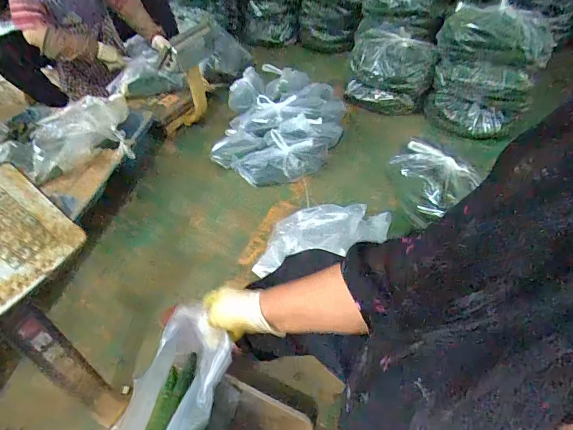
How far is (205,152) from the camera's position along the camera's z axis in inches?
63.97

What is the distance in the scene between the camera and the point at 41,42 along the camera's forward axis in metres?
1.422

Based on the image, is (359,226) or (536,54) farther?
(536,54)

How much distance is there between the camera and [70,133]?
118.1 cm

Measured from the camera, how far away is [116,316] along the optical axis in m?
1.031

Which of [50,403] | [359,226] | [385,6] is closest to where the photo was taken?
[50,403]

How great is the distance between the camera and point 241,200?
128.7 cm

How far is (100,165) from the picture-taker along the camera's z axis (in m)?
1.258

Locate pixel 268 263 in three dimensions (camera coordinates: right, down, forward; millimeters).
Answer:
(-47, 129, 1004)

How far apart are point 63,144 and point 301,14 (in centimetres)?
157.1

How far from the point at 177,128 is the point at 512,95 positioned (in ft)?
4.424

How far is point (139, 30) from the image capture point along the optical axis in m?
1.622

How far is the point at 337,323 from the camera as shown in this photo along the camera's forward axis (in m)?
0.457

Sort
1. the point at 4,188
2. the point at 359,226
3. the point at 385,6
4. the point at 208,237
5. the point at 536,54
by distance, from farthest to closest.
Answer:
the point at 385,6 > the point at 536,54 > the point at 208,237 > the point at 359,226 > the point at 4,188

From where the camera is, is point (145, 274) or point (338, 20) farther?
point (338, 20)

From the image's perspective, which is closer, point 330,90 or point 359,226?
point 359,226

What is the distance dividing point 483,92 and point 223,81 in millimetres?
1090

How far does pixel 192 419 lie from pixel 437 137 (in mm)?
1488

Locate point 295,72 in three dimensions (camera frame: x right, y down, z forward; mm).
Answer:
(37, -597, 1589)

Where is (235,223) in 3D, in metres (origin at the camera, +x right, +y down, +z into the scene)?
(-0.160, 0.027, 1.186)

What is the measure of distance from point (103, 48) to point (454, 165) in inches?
53.77

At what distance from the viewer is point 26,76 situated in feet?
5.018

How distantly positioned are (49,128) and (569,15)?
2.256 m
